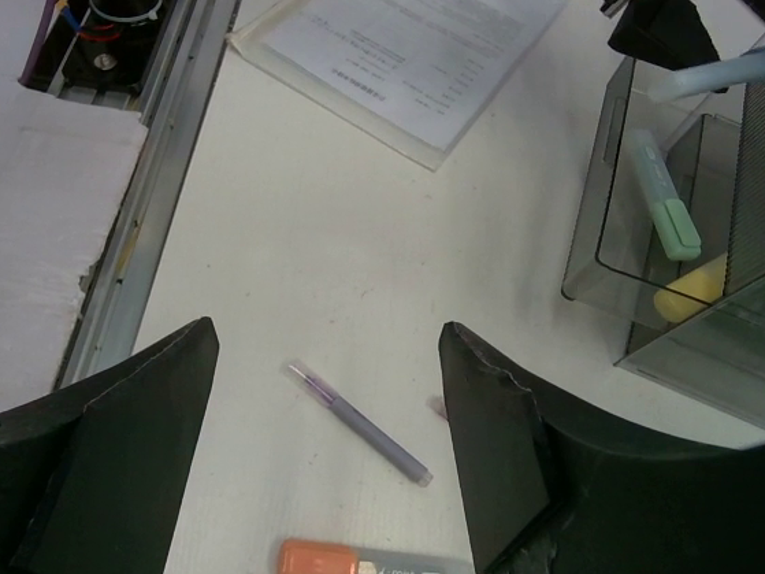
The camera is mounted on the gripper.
Would you say the purple pen at (x=326, y=395) is less than 0.4 meters from the gripper's fingertips?
Answer:
Yes
What's the lateral misalignment of the green highlighter at (x=682, y=241) relative to the jaws (metres)? Answer in a sentence.
Answer:
The lateral shift required before the jaws line up with the green highlighter at (x=682, y=241) is 0.240 meters right.
Distance between end-effector fingertips and the orange highlighter at (x=311, y=563) (metres)? Answer in a sentence.
Answer:
The Euclidean distance from the gripper fingertips to the orange highlighter at (x=311, y=563) is 0.217 meters.
